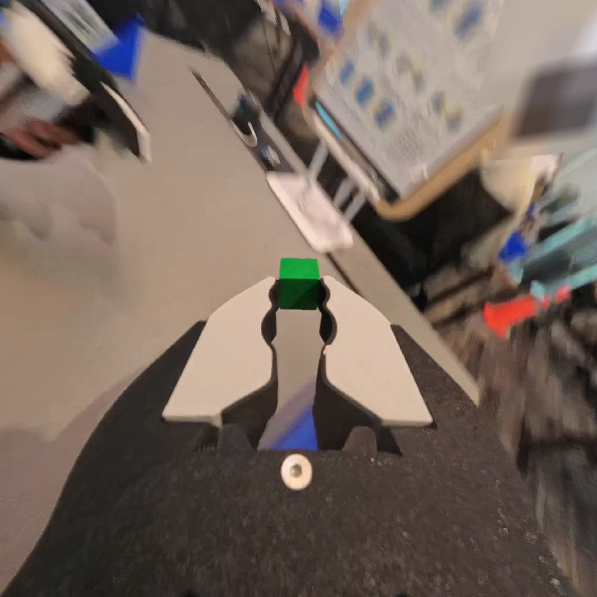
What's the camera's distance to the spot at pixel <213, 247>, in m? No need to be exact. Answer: 0.41 m
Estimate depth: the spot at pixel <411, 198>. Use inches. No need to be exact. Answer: 17 in
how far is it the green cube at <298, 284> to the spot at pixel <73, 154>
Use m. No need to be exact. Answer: 0.45 m
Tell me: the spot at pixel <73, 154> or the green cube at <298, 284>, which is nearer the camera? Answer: the green cube at <298, 284>
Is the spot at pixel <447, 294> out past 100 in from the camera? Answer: no
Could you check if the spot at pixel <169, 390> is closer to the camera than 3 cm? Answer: no
